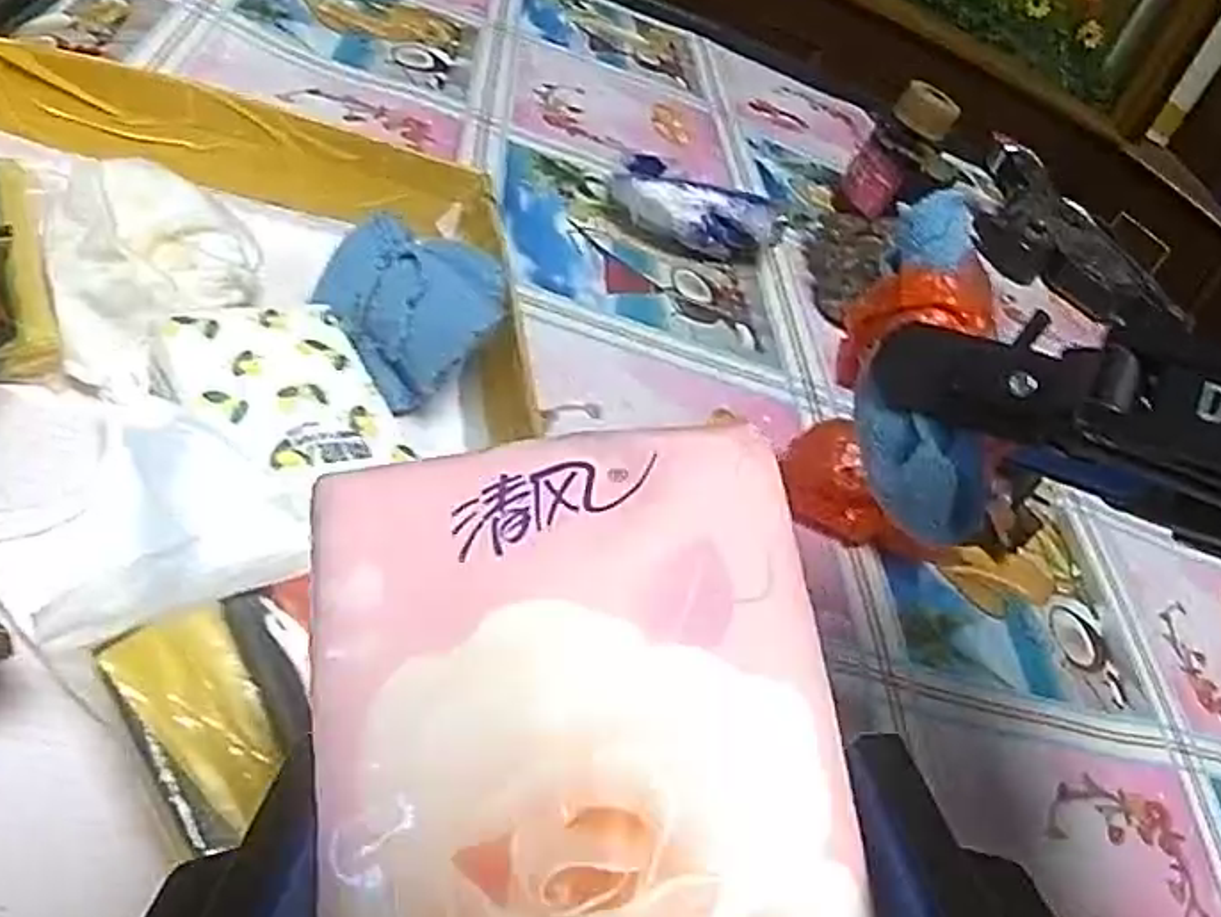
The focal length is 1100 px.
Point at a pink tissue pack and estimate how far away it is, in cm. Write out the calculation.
Pixel: (581, 732)
Edge pixels: (318, 824), (845, 760)
Apparent size = sqrt((845 - 318)^2 + (824 - 760)^2) = 531 px
Actual size: about 5.1 cm
Depth = focal length * actual size / apparent size = 1100 * 5.1 / 531 = 10.6 cm
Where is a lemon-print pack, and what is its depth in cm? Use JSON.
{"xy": [278, 376], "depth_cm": 27.2}
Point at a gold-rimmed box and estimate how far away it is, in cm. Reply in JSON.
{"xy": [153, 82], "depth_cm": 32.7}
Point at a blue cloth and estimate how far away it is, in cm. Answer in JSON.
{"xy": [412, 296], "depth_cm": 30.4}
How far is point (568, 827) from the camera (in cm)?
9.8
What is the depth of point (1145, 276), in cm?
72.5
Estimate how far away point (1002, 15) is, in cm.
144.7
